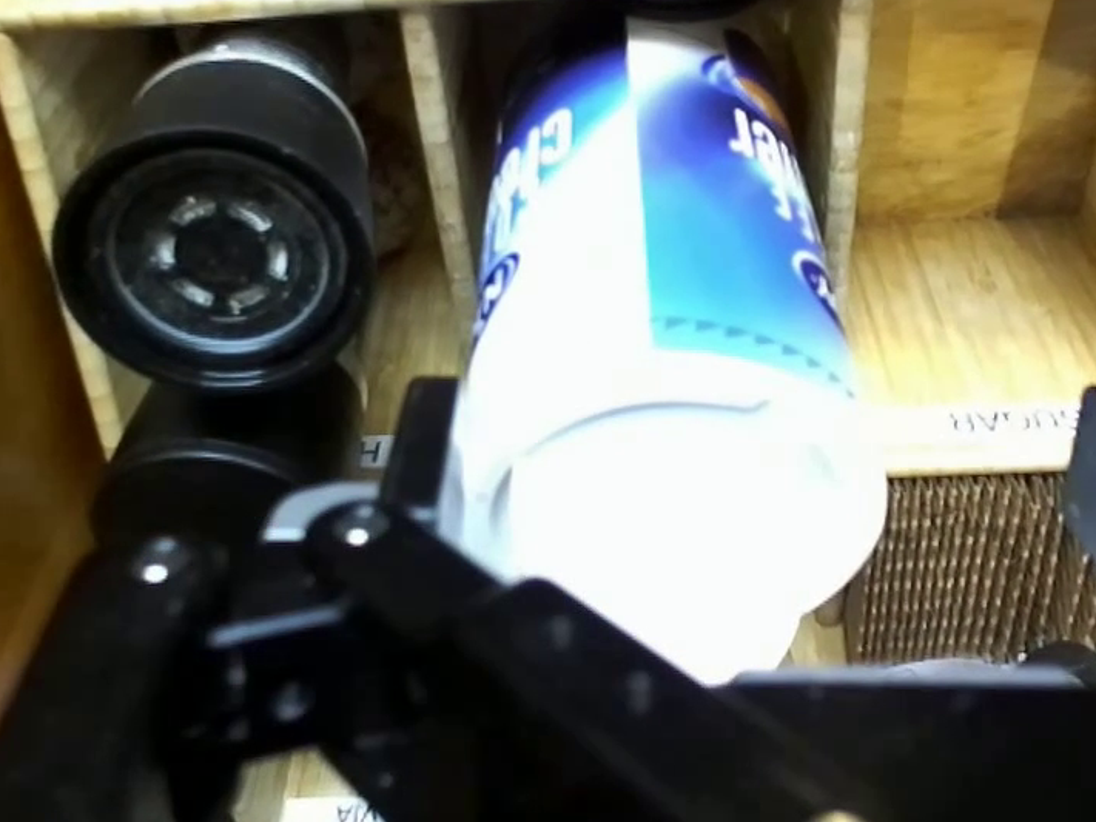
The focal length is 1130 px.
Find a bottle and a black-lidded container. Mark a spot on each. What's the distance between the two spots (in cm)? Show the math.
Bottle: pixel (662, 448), depth ≈ 18.9 cm
Black-lidded container: pixel (210, 247), depth ≈ 22.0 cm
Difference in the image plane ≈ 9.2 cm
Depth difference = 22.0 - 18.9 = 3.1 cm
Total distance = sqrt(difference in the image plane^2 + depth difference^2) = sqrt(9.2^2 + 3.1^2) = 9.7 cm
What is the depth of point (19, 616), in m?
0.278
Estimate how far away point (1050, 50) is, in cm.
33.7
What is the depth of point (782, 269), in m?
0.211
